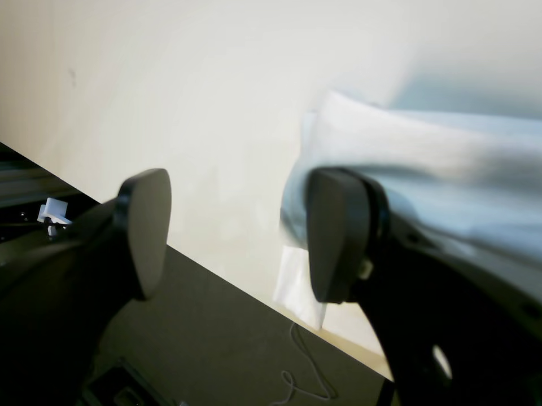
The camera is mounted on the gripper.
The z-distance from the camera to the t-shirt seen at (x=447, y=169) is 15 cm.
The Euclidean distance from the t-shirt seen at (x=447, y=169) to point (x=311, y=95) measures 9 cm.
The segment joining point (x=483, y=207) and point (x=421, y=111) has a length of 5 cm.
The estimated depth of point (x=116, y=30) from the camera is 26 cm.
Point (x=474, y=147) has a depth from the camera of 15 cm.
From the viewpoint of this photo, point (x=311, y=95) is 19 cm away.
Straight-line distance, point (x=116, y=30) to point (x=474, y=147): 29 cm.
